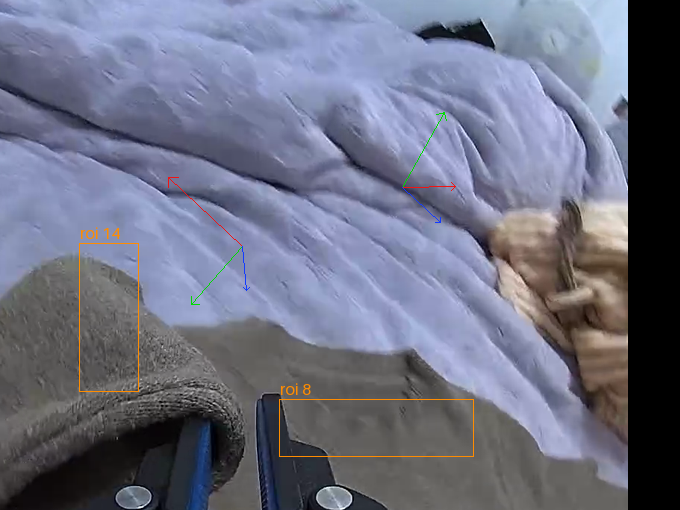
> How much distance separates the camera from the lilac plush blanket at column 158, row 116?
14.1 inches
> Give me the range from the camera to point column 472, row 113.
24.3 inches
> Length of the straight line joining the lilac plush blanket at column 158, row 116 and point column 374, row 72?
17.3 inches
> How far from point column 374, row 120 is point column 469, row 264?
8.1 inches
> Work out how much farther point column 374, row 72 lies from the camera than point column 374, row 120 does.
7.0 inches
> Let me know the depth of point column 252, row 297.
13.3 inches
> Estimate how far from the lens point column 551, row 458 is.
16.2 inches
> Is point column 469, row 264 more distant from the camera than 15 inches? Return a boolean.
true
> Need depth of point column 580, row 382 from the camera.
19.2 inches
